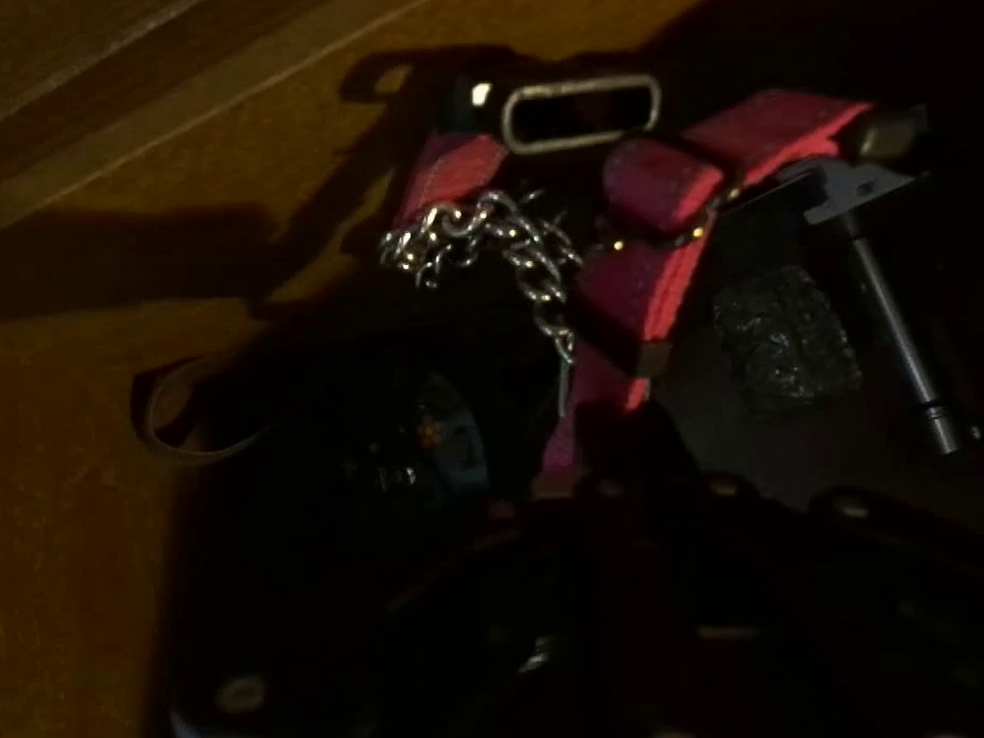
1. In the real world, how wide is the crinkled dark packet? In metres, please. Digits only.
0.061
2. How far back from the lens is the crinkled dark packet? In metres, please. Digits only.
0.440
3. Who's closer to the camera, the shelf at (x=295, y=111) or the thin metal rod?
shelf
